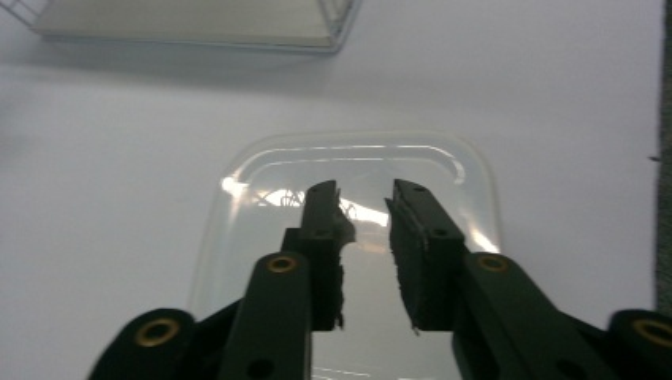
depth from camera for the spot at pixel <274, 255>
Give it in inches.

3.0 in

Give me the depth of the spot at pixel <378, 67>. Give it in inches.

10.1 in

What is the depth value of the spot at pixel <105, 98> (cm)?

33.5 cm

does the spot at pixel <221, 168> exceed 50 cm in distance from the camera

No

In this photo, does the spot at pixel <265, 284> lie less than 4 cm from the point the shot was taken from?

No

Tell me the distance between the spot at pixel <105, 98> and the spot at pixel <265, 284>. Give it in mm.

358 mm

